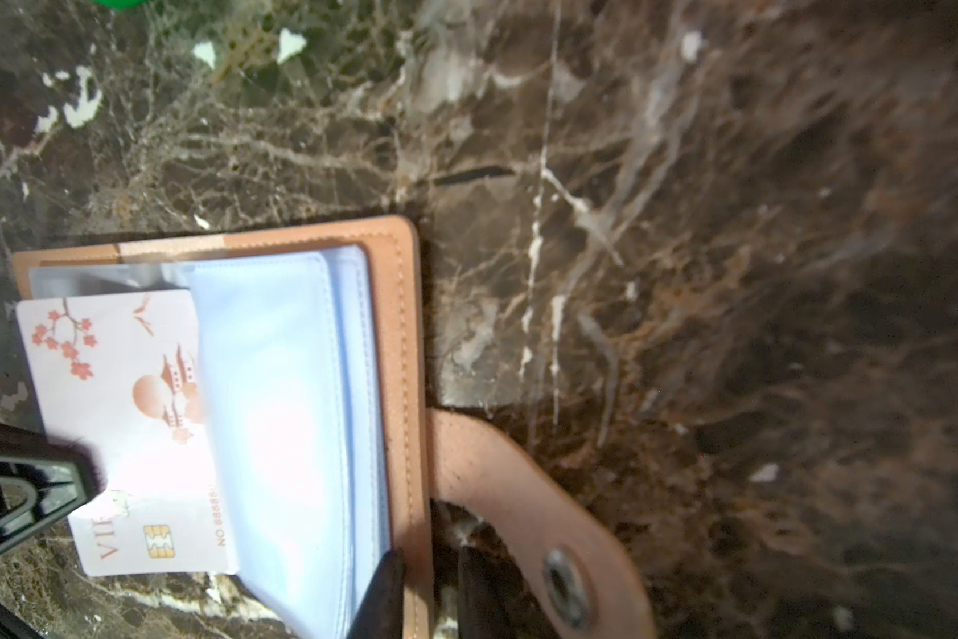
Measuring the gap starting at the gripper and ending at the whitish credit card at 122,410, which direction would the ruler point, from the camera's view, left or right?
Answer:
Left
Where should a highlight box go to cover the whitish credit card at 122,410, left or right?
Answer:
Left
